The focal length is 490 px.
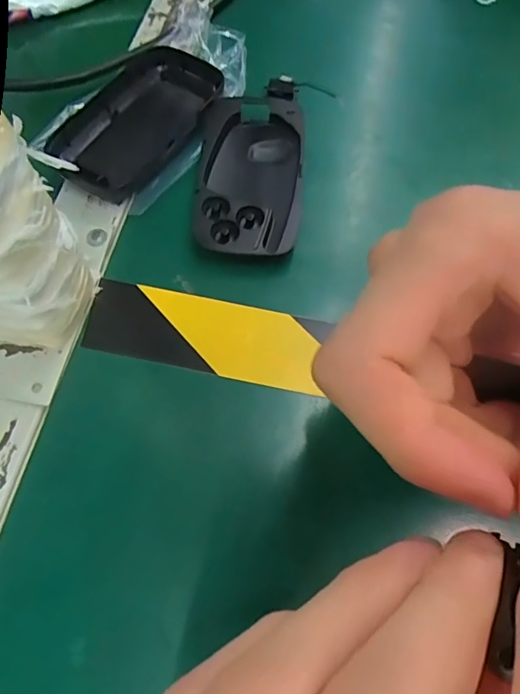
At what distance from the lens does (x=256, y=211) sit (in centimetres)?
25.1

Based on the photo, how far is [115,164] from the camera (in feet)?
0.899

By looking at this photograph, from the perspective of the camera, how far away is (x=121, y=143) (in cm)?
28.2

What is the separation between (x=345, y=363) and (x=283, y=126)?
0.217 m

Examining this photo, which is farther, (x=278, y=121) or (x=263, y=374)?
(x=278, y=121)

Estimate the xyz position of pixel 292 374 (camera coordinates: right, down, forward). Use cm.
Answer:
(1.5, 1.3, 22.8)

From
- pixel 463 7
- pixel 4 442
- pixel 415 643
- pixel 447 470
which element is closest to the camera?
pixel 415 643

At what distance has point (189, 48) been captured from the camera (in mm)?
302

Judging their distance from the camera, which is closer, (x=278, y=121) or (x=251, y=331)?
(x=251, y=331)

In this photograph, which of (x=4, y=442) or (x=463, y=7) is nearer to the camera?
(x=4, y=442)

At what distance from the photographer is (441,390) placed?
12.1cm

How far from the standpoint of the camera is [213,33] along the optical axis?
1.003 feet

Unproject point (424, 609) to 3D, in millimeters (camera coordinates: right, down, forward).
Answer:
(29, 47, 87)

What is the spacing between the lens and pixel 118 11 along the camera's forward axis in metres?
0.368

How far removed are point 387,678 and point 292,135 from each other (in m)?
0.265

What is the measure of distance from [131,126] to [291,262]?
13.0 centimetres

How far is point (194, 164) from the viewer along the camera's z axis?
0.266m

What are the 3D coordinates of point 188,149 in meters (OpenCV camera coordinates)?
(-0.041, -0.113, 0.278)

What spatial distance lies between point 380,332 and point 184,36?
286 mm

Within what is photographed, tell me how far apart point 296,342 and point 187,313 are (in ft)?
0.184

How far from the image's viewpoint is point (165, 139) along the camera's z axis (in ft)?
0.925

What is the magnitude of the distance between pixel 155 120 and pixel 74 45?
0.141m

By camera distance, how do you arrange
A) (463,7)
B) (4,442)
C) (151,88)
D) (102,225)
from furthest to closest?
(463,7)
(151,88)
(102,225)
(4,442)
